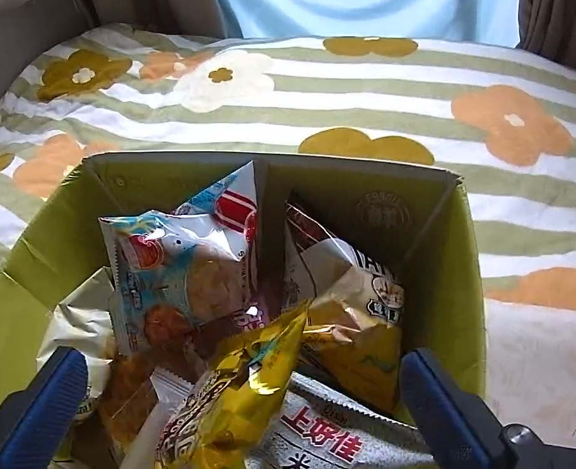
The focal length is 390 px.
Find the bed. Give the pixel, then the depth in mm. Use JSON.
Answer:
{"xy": [366, 110], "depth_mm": 816}

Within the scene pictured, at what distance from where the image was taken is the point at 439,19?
1160mm

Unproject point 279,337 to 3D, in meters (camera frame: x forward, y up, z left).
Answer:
(0.178, -0.048, 0.004)

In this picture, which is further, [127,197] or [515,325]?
[127,197]

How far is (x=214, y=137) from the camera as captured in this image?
32.56 inches

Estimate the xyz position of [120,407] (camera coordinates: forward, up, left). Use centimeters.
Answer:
(23.4, -12.1, 11.4)

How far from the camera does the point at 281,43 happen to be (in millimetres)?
1050

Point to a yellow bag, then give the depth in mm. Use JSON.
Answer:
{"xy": [357, 325], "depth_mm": 214}

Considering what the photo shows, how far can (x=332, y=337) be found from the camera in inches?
8.39

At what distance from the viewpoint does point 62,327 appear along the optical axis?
23.5cm

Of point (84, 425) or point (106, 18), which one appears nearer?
point (84, 425)

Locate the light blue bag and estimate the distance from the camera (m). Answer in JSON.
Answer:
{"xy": [177, 280], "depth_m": 0.224}

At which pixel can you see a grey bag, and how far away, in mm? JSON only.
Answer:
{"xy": [335, 464], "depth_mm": 162}

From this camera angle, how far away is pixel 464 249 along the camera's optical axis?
0.677 feet

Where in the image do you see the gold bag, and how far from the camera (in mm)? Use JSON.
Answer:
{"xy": [221, 438], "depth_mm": 143}

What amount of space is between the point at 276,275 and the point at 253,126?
0.619 m

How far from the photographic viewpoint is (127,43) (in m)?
1.156

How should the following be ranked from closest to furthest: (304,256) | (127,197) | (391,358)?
(391,358) < (304,256) < (127,197)

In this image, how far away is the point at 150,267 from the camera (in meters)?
0.214

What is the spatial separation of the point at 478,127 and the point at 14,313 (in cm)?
84.4

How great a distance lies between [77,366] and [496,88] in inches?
39.40

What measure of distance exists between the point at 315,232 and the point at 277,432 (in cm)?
12.3
